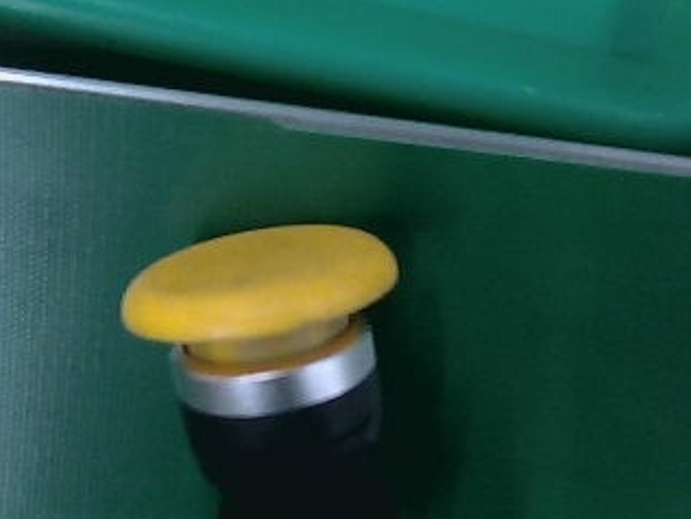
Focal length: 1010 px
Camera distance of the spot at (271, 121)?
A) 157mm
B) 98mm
A
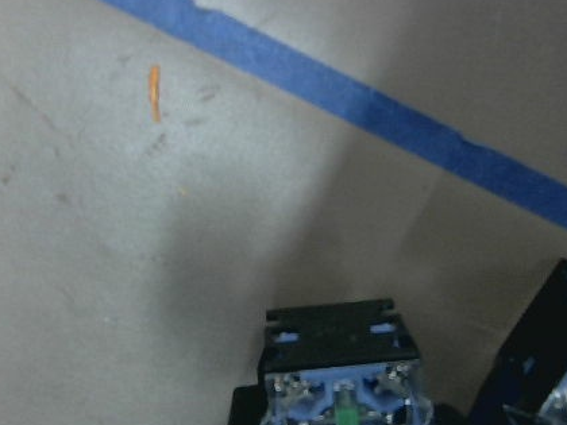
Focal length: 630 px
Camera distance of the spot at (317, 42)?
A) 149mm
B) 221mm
A
